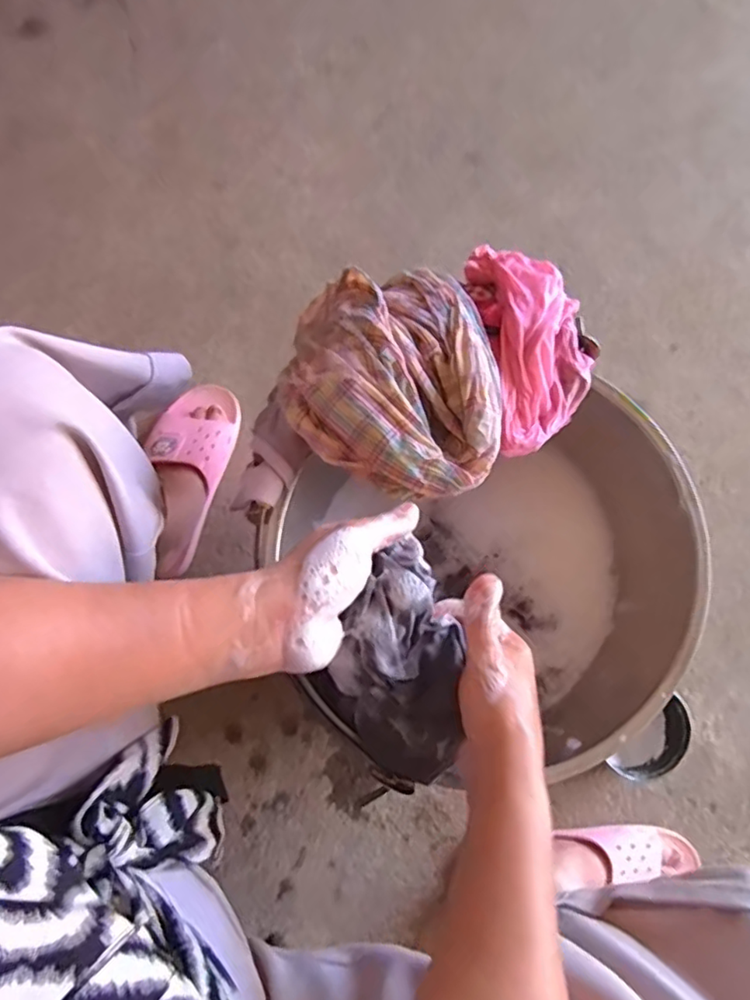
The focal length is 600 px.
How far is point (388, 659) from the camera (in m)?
0.344
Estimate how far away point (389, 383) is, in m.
0.405
